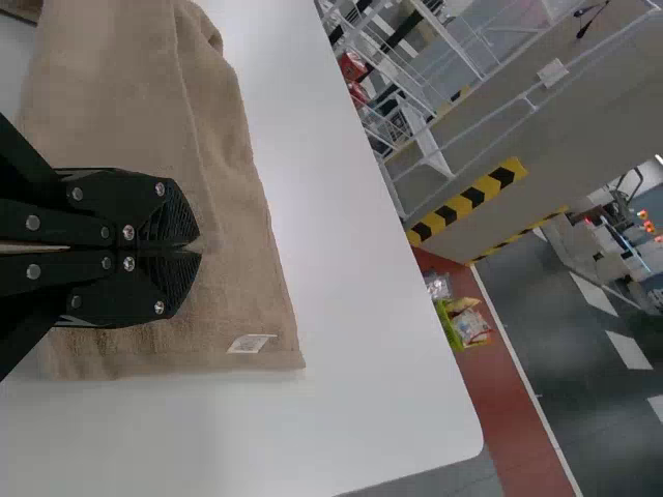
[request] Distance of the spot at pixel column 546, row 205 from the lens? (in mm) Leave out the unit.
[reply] 2574
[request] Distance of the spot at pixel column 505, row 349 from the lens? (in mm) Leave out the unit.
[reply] 2782
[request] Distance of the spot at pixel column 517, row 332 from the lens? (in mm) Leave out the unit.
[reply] 3131
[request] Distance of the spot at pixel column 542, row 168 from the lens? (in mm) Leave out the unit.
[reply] 2213
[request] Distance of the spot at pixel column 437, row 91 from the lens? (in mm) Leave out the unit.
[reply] 2558
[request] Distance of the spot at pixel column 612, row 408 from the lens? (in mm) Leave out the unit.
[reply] 3804
